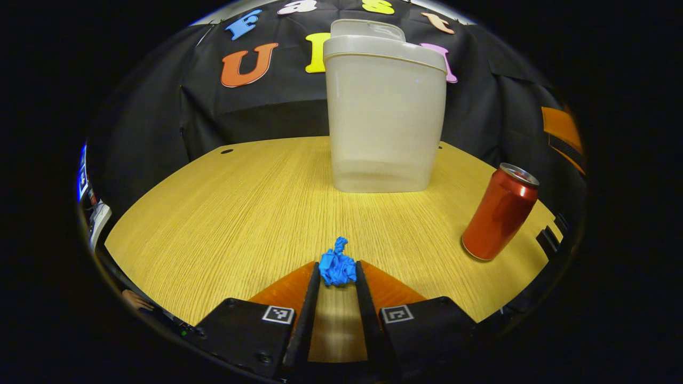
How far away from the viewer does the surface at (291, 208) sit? 9.4 inches
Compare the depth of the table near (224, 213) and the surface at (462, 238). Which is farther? the table near (224, 213)
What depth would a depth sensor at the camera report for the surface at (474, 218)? 5.6 inches
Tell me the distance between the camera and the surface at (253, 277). 5.3 inches
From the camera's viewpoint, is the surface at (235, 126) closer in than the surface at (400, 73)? no
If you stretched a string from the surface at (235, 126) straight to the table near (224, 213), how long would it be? 25.5 inches
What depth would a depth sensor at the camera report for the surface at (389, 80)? 6.5 inches
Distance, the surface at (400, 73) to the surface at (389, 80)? 0.8 inches
